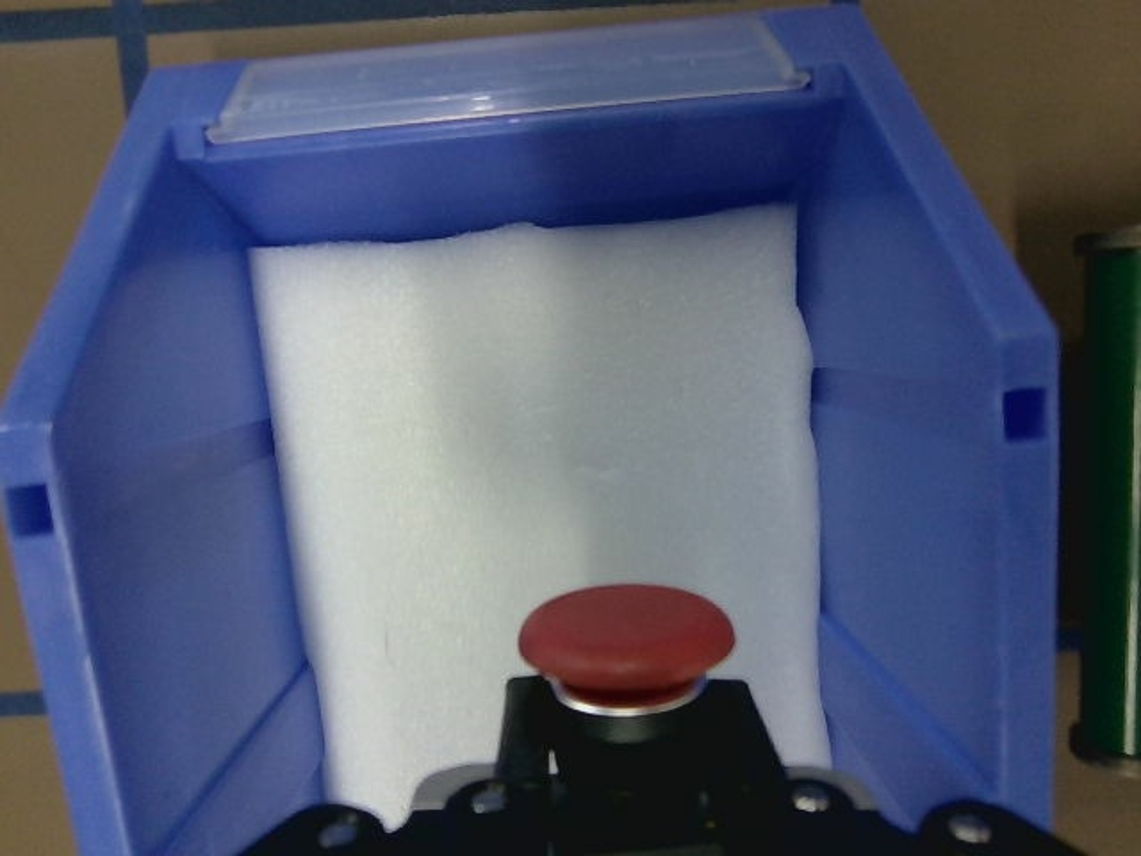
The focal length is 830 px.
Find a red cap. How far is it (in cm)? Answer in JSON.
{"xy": [624, 642], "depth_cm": 14.6}
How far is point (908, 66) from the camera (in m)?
0.266
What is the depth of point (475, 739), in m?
0.260
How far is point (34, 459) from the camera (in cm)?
16.1
